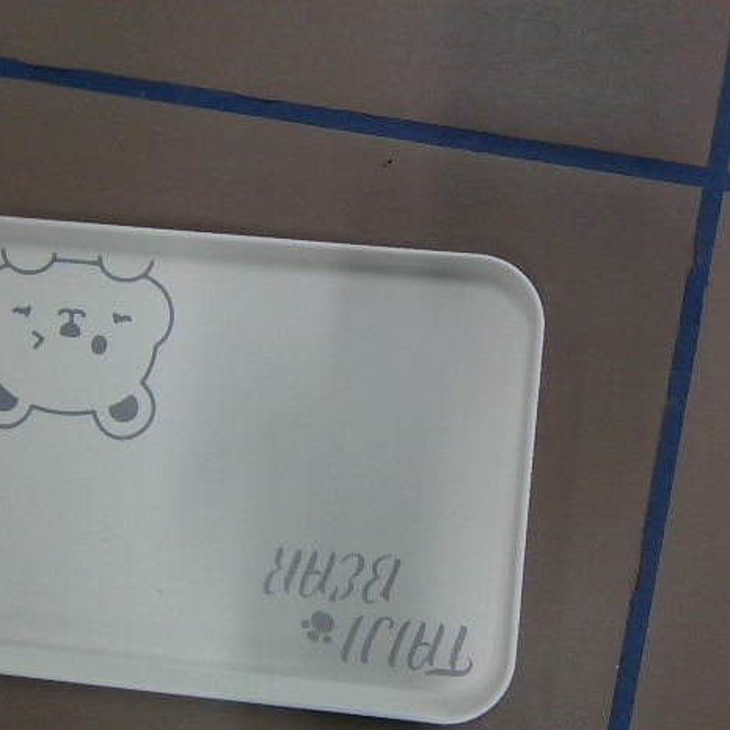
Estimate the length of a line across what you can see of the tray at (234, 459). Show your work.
True span ≈ 22.5 cm
Edge pixels: (206, 696), (243, 237)
Apparent span = √((243 - 206)² + (696 - 237)²) = 460 px
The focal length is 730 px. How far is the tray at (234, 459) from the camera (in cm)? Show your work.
Distance = focal length × true span / apparent span = 730 × 22.5 / 460 = 35.7 cm
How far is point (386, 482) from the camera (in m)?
0.36
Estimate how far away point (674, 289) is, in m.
0.35
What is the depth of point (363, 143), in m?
0.36
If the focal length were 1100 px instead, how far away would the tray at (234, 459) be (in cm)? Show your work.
Distance = focal length × true span / apparent span = 1100 × 22.5 / 460 = 53.8 cm
